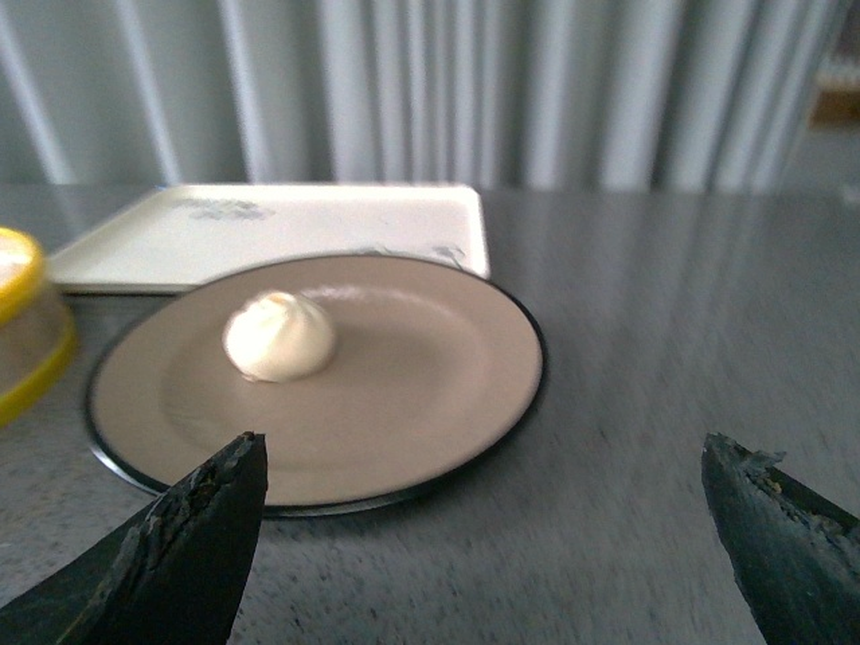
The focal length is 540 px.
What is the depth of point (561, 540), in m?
0.230
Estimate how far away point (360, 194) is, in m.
0.621
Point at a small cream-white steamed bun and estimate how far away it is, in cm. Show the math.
Location: (278, 336)
Edge pixels: (231, 361), (326, 314)
Apparent size = sqrt((326 - 231)^2 + (361 - 314)^2) = 106 px
Real size ≈ 5.6 cm
Distance from the camera = focal length * real size / apparent size = 540 * 5.6 / 106 = 28.5 cm
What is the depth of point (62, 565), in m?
0.219
